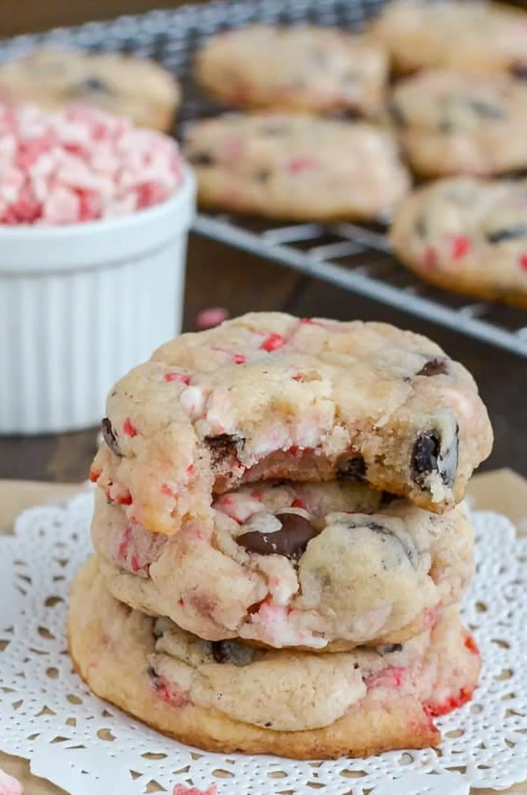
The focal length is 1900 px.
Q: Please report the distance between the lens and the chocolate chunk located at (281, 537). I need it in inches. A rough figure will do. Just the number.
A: 13
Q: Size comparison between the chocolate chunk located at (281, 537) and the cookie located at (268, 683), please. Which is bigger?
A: cookie
